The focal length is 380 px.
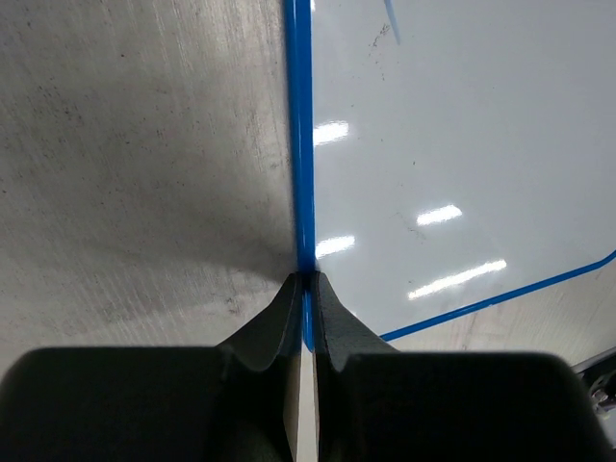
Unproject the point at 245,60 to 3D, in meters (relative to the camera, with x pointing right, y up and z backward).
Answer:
(-0.017, 0.047, -0.101)

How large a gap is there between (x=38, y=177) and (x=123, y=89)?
3.4 cm

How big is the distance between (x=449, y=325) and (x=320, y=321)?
0.434 feet

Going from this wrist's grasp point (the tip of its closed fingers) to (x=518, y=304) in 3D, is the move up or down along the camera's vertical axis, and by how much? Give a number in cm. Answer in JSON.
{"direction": "down", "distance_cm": 2.1}

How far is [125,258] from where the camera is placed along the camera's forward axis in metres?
0.122

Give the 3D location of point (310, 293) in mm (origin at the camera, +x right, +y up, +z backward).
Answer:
(0, -21, -145)

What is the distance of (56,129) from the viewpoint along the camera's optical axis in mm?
95

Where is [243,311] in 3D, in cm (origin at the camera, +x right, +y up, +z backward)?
(-2.7, -3.0, -15.2)

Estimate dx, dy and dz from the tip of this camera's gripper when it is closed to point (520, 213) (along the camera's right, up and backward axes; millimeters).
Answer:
(91, 27, -10)

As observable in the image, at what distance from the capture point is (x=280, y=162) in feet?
0.398

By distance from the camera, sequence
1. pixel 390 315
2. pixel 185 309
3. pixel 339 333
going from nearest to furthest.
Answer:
pixel 339 333
pixel 185 309
pixel 390 315

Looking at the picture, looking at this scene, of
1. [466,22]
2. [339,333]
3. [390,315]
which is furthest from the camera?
[390,315]

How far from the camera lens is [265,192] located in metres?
0.126

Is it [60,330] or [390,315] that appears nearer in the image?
[60,330]

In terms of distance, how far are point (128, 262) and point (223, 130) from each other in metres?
0.054

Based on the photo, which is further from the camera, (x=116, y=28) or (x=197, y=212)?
(x=197, y=212)

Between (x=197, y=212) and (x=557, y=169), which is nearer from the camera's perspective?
(x=197, y=212)

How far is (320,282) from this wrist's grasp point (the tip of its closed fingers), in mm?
21

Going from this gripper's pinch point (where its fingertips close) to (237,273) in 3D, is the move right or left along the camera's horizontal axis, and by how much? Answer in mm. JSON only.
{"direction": "left", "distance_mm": 26}

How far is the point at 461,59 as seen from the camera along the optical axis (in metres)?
0.113

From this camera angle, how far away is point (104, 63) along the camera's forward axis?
9.1 centimetres

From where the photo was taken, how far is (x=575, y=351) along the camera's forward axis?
29.3 centimetres

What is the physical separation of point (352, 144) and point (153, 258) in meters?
0.075

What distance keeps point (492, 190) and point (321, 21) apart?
0.091 m

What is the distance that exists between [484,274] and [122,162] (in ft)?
0.526

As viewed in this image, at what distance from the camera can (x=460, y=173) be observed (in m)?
0.138

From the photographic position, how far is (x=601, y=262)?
0.218m
